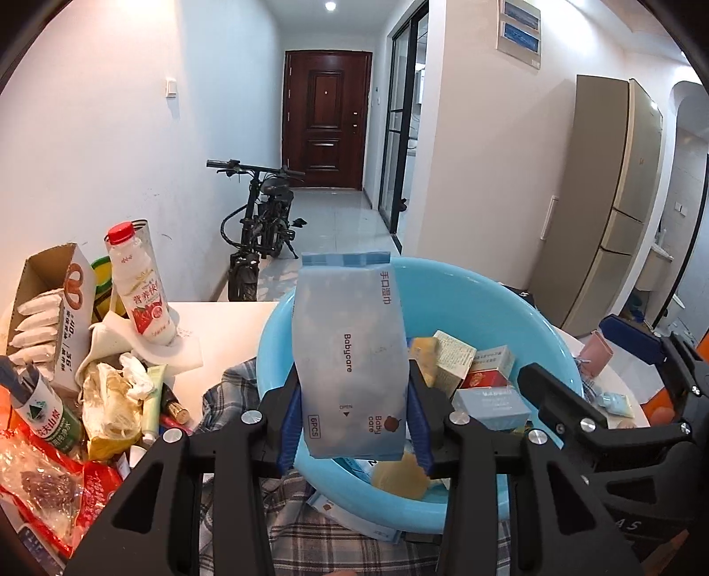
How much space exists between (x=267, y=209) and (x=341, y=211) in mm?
1633

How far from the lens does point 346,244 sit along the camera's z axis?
7.851ft

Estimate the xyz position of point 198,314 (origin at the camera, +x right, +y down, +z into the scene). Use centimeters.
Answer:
(-26.6, 3.1, 41.4)

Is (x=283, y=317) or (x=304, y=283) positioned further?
(x=283, y=317)

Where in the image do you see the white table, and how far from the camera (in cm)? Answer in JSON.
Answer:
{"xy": [222, 319], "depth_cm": 41.0}

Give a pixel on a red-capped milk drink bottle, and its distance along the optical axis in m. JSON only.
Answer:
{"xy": [140, 288], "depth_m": 0.281}

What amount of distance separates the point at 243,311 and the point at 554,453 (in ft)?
1.478

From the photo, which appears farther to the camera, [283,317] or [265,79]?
[265,79]

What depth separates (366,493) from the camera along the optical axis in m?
0.119

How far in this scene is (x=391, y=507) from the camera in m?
0.112

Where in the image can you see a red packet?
(44,479)

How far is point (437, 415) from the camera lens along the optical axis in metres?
0.079

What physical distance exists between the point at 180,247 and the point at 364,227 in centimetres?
193.2

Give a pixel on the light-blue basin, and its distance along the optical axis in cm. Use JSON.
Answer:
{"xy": [554, 350], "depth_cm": 22.8}

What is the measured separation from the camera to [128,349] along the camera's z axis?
0.872 feet

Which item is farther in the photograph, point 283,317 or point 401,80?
point 401,80

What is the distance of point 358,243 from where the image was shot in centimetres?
241.1

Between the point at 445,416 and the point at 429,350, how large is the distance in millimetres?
209

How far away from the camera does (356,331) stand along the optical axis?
0.343 ft

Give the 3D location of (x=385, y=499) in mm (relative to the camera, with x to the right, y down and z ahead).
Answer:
(18, 109, 116)

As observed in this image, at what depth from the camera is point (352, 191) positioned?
3.862 metres
